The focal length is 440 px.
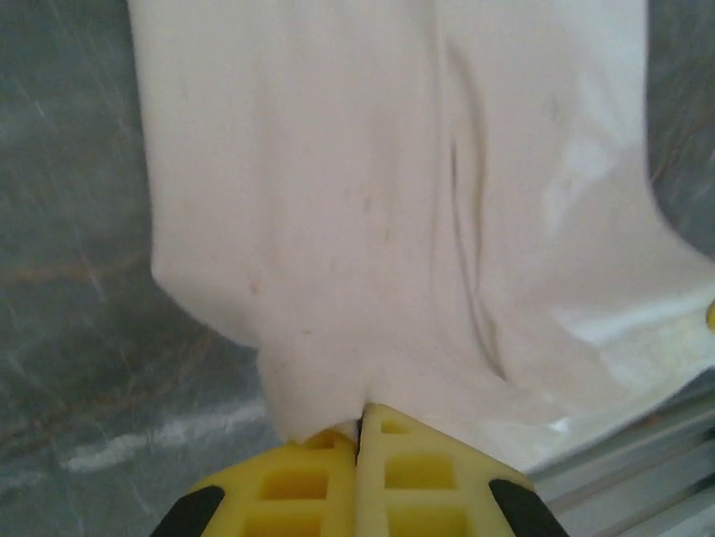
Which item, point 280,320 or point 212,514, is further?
point 280,320

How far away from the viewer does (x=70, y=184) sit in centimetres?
12.9

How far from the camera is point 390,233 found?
16.7 centimetres

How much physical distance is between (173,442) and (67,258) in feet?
0.220

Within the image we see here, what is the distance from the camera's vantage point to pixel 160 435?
143 mm

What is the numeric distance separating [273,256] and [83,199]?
0.059 metres

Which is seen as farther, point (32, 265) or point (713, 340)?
point (713, 340)

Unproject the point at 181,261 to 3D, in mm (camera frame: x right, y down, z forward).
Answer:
(-55, -3, 141)

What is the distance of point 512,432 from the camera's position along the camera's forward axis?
0.186m

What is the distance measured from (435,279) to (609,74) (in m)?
0.140

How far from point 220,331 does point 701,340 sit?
26.0 cm

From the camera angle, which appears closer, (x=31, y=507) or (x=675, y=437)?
(x=31, y=507)

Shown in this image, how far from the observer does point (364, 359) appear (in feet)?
0.524

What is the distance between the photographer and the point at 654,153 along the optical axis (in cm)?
24.0

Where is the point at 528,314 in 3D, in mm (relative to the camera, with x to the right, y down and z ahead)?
(79, 20, 196)

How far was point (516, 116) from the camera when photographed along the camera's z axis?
191 millimetres

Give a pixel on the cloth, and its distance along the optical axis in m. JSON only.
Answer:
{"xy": [370, 203], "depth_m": 0.163}

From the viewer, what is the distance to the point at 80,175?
0.426 ft
